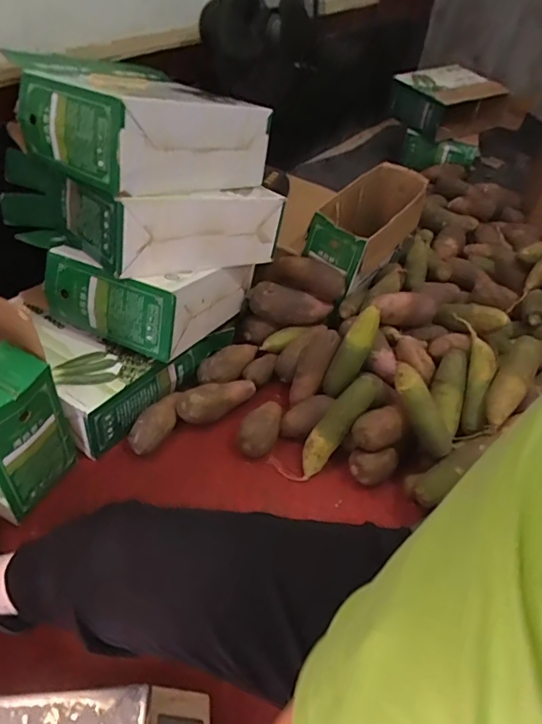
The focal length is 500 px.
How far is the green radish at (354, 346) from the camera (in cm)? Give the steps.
Endpoints: (375, 306), (329, 396)
Real size ≈ 19.6 cm
Size in the image = sqrt((375 - 329)^2 + (396 - 306)^2) = 101 px
Depth = focal length * real size / size in the image = 500 * 19.6 / 101 = 97.0 cm
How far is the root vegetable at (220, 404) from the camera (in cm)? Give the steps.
Endpoints: (176, 410), (255, 391)
Real size ≈ 16.5 cm
Size in the image = sqrt((255 - 176)^2 + (410 - 391)^2) = 81 px
Depth = focal length * real size / size in the image = 500 * 16.5 / 81 = 101.9 cm
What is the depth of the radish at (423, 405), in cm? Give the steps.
Endpoints: (398, 362), (443, 457)
Real size ≈ 18.9 cm
Size in the image = sqrt((443 - 398)^2 + (457 - 362)^2) = 105 px
Depth = focal length * real size / size in the image = 500 * 18.9 / 105 = 90.0 cm
